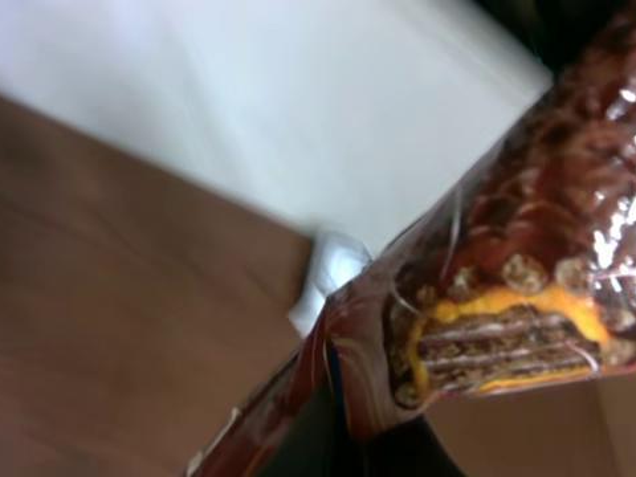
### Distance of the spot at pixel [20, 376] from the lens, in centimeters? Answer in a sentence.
The spot at pixel [20, 376] is at a depth of 42.0 cm.

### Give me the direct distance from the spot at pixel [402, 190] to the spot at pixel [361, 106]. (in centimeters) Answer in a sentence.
The 3D distance between the spot at pixel [402, 190] and the spot at pixel [361, 106] comes to 14.4 cm.

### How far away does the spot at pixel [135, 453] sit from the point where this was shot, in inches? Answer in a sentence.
The spot at pixel [135, 453] appears at a camera distance of 17.2 in.

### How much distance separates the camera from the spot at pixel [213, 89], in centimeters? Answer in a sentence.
Relative to the camera, the spot at pixel [213, 89] sits at a depth of 48.4 cm.

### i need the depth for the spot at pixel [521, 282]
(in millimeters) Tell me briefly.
The depth of the spot at pixel [521, 282] is 71 mm.

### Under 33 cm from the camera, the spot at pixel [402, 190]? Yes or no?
no

